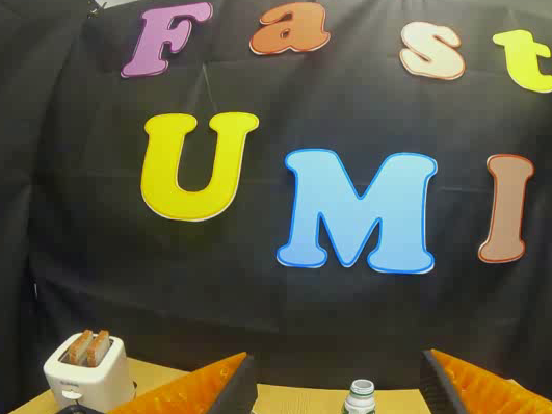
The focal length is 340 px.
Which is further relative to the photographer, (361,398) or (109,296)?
(109,296)

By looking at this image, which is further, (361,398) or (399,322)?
(399,322)

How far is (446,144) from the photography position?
712mm

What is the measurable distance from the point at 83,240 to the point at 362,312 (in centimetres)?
76.5

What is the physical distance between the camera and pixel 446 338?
68.6cm

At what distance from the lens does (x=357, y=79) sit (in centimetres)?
75.6

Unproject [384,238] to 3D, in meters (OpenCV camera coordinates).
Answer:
(0.236, 0.080, 0.718)

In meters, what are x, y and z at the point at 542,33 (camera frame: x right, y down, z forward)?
(0.767, -0.645, 0.675)

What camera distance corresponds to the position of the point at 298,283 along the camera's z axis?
0.75m

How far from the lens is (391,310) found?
711 millimetres

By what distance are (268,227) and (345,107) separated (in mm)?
363

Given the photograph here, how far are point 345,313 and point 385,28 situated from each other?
2.734ft

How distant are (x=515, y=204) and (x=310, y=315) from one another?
0.58 meters

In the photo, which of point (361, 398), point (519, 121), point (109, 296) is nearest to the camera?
point (361, 398)

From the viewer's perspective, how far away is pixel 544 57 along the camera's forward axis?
0.67m

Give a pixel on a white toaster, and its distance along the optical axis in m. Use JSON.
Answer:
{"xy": [89, 370], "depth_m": 0.453}

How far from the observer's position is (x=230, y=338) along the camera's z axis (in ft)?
2.52

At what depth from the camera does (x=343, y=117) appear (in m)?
0.76
